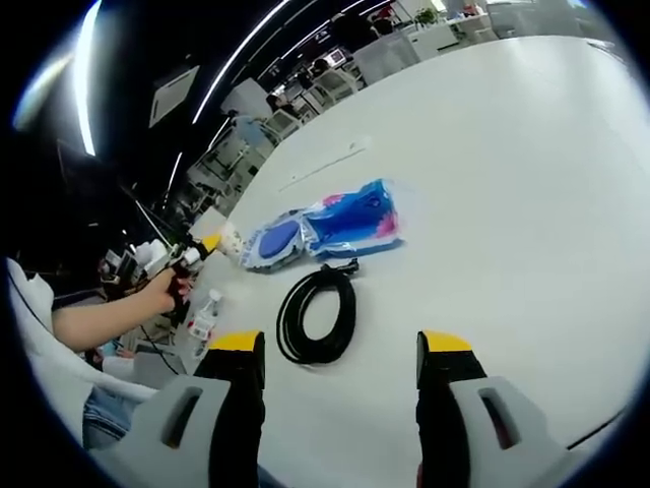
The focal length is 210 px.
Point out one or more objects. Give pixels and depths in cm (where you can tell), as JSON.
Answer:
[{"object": "packet", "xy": [325, 225], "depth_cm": 28.6}, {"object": "small bottle", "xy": [202, 315], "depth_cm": 37.4}, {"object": "coil", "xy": [317, 313], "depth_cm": 23.8}, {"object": "cup", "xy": [232, 240], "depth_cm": 43.9}, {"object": "table", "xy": [528, 173]}]

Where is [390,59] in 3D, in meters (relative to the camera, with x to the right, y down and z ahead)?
(0.366, -1.200, 1.029)

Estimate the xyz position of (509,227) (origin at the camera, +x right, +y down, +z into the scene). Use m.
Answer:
(0.154, -0.010, 0.144)

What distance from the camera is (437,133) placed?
0.28m

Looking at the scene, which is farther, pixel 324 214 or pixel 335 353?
pixel 324 214

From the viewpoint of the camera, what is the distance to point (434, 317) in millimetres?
153

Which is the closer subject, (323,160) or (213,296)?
(213,296)

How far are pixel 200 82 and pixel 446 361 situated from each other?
16.261ft

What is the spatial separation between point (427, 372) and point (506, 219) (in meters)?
0.16

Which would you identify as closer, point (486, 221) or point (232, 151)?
point (486, 221)

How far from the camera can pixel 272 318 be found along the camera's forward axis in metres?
0.28

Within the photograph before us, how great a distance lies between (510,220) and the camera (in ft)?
0.48

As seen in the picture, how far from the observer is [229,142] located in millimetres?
4464

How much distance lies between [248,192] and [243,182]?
4.14 meters

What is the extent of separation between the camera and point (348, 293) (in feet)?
0.67

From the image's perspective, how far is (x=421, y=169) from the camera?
262 mm

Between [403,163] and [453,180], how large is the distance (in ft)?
0.32

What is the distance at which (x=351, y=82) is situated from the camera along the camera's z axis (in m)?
2.17
